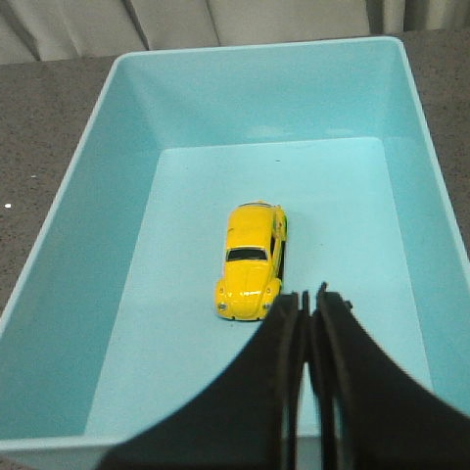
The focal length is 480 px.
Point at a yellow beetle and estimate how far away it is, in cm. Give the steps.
Location: (250, 284)
Endpoints: (241, 320), (264, 201)
Size in pixels = √((264 - 241)² + (320 - 201)²) = 121 px
Real size ≈ 9.3 cm
Depth = focal length · real size / size in pixels = 480 · 9.3 / 121 = 36.9 cm
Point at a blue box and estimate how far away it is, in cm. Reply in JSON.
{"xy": [111, 337], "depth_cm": 34.8}
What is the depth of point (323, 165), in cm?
45.7
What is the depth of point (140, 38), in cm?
60.0
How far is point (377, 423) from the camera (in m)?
0.064
